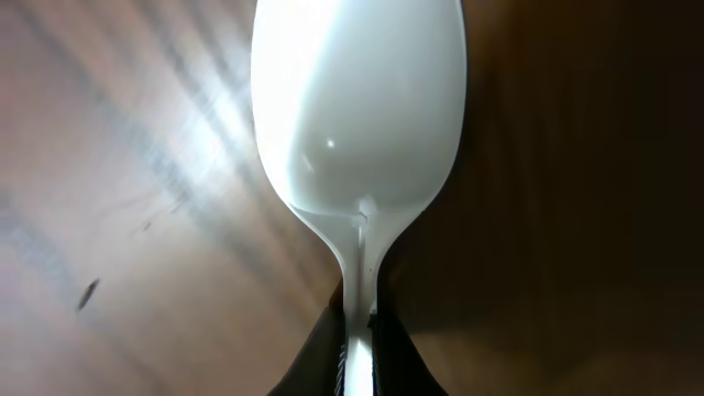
| true distance the spot at pixel x=265, y=351 to the spot at pixel x=370, y=184 | 6.8 cm |
| direct distance the spot at pixel x=615, y=74–the spot at pixel x=553, y=365 | 8.4 cm |
| lens-to-spot at pixel x=370, y=184 distance | 7.4 cm |
| range delta the spot at pixel x=265, y=351 minus the spot at pixel x=436, y=132 | 4.1 cm |
